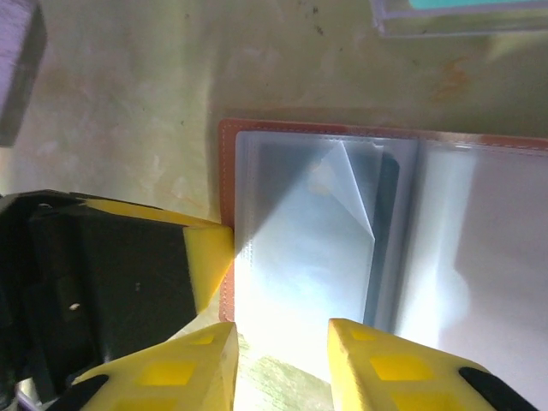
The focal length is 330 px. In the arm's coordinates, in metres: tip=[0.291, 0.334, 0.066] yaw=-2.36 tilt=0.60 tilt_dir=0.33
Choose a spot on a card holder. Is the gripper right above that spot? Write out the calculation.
Card holder: pixel (342, 232)
Spot straight below the gripper: (334, 286)
Offset right in the picture: about 0.003 m
Offset up in the picture: about 0.022 m
Picture right, in the arm's axes = (cos(yaw), sin(yaw)) = (cos(-2.36), sin(-2.36)) = (-0.710, -0.704)
Picture up, in the arm's axes = (-sin(yaw), cos(yaw)) = (0.704, -0.710)
Move = offset right * picture right + offset up * picture up = 0.003 * (-0.710, -0.704) + 0.022 * (0.704, -0.710) = (0.013, -0.018) m
New position = tip + move = (0.291, 0.334) + (0.013, -0.018) = (0.304, 0.316) m
Distance to move = sqrt(0.013^2 + (-0.018)^2) = 0.022 m
Lined up (within 0.02 m)? 0.022 >= 0.02, so no
